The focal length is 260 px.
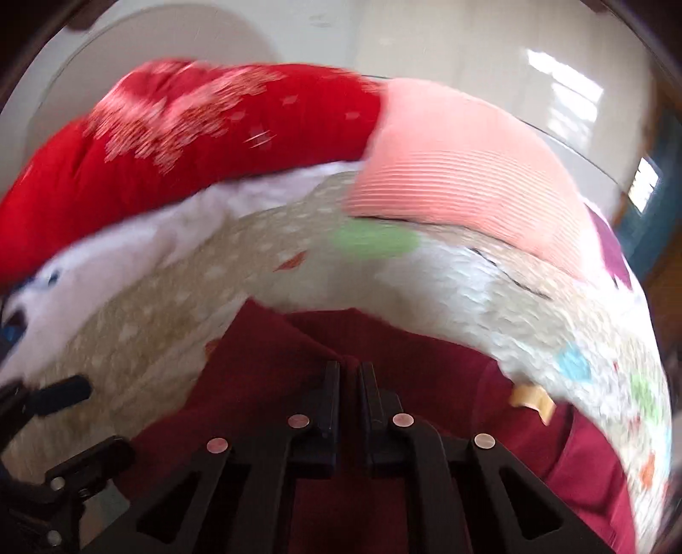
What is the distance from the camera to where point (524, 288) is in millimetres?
233

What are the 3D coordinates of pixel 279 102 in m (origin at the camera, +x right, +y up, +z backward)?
(-0.089, 0.284, -0.287)

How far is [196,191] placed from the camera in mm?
304

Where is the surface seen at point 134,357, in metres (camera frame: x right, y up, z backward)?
(-0.157, -0.042, -0.151)

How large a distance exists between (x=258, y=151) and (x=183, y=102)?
5.35 inches

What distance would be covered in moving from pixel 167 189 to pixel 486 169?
38.4 cm

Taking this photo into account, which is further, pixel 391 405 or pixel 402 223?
pixel 402 223

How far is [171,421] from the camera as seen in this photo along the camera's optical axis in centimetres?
11.3

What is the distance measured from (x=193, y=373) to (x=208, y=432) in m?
0.06

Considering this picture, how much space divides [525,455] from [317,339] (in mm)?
161

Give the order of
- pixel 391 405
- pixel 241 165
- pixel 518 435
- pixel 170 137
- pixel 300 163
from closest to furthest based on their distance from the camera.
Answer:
pixel 391 405 < pixel 518 435 < pixel 170 137 < pixel 241 165 < pixel 300 163

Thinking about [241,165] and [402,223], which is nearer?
[402,223]

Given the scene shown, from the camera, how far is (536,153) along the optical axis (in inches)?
8.60

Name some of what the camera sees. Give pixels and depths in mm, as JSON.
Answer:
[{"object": "tan tag", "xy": [533, 399], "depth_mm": 144}, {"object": "dark red garment", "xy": [273, 362], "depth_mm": 147}]

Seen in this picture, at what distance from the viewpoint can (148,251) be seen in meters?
0.23

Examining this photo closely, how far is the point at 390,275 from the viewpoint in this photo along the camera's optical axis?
0.745ft

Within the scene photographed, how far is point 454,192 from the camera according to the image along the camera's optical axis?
24.0 cm

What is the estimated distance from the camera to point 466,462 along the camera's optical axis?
0.194 ft
